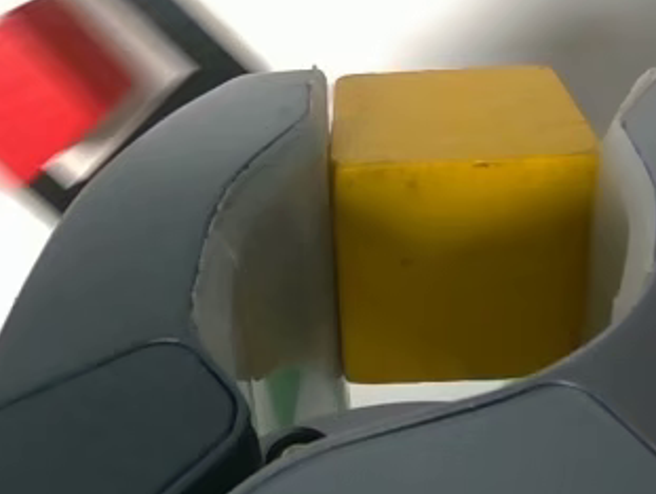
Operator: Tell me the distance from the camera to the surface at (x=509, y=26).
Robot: From the lens, the surface at (x=509, y=26) is about 25.4 cm away.
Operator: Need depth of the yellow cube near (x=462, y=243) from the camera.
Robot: The yellow cube near (x=462, y=243) lies at roughly 10.9 cm from the camera.
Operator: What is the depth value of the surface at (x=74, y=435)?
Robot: The photo places the surface at (x=74, y=435) at a depth of 6.9 cm.
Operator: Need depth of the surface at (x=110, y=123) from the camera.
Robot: Relative to the camera, the surface at (x=110, y=123) sits at a depth of 28.0 cm.
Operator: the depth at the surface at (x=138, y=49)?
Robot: The range from the camera to the surface at (x=138, y=49) is 26.7 cm.
